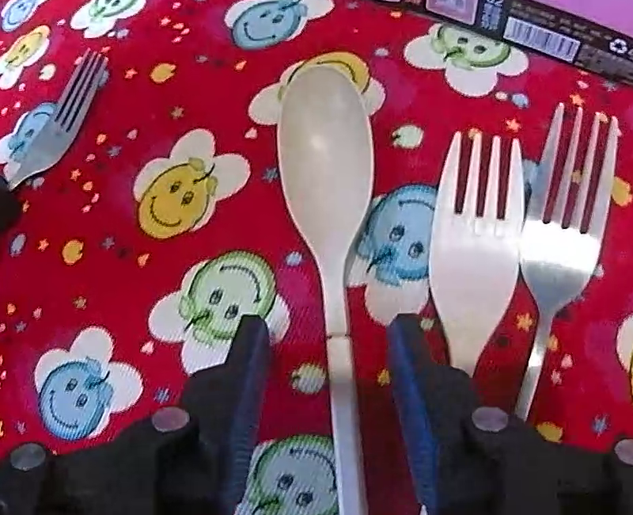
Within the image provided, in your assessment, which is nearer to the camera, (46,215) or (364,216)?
(364,216)

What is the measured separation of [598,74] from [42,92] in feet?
0.737

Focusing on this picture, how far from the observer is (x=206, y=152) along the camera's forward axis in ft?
0.506

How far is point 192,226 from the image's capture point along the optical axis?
0.149 metres

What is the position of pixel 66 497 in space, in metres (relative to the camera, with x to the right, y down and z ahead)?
(-0.042, 0.042, 0.068)

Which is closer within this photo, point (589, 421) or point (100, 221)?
point (589, 421)

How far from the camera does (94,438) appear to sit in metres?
0.133

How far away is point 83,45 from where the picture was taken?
18.3 centimetres

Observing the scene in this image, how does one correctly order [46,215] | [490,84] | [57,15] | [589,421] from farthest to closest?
[57,15] > [46,215] > [490,84] > [589,421]

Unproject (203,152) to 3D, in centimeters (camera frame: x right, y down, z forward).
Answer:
(-3.7, -3.4, 15.4)

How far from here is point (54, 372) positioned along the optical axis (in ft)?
0.467

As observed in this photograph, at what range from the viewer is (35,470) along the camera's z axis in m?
0.067

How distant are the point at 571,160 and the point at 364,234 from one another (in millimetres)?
63

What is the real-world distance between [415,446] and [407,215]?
0.067 m

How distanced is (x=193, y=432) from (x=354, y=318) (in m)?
0.061

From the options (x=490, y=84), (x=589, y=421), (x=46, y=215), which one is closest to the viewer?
(x=589, y=421)

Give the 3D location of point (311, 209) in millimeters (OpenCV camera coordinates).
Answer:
(-1, -13, 133)

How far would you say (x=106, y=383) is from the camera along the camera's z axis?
0.138 m

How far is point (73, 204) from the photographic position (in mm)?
162

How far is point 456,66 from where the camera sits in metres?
0.145

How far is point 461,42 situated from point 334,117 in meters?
0.056

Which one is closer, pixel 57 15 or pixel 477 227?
pixel 477 227

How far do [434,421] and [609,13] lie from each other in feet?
0.419
